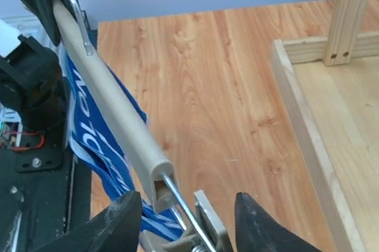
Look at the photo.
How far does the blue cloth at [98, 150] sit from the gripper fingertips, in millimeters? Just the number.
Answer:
112
